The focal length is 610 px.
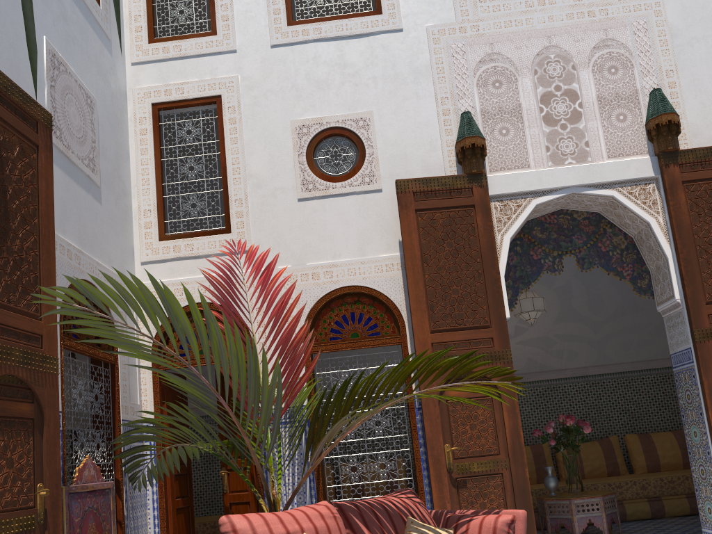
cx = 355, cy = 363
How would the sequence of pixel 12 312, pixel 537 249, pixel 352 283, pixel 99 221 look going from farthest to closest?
pixel 537 249 > pixel 352 283 > pixel 99 221 > pixel 12 312

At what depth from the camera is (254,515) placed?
7.74 ft

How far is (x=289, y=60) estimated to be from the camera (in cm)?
409

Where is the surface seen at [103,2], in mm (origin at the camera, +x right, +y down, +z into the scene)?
(-1599, -2282, 3852)

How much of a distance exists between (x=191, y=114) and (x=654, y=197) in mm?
4873

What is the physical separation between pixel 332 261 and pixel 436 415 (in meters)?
1.18

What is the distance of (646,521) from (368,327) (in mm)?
3032

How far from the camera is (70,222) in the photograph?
3.12 m

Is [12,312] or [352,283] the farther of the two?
[352,283]

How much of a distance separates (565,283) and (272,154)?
344cm

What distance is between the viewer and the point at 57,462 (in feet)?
8.27

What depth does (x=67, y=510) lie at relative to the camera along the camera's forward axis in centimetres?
261

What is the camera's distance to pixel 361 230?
389 cm

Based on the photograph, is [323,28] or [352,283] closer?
[352,283]

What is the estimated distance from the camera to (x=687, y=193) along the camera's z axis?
3.75 meters

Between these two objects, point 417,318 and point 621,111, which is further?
point 621,111

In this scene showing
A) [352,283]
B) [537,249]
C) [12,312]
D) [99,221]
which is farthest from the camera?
[537,249]

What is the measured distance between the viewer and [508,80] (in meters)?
3.98

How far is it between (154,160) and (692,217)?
11.3 feet

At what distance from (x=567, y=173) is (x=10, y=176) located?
3.10m

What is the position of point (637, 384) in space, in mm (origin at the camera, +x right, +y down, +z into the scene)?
(2735, 210, 5923)

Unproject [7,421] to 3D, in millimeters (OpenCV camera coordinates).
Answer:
(-1304, 219, 2277)

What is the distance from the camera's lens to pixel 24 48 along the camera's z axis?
9.37 ft
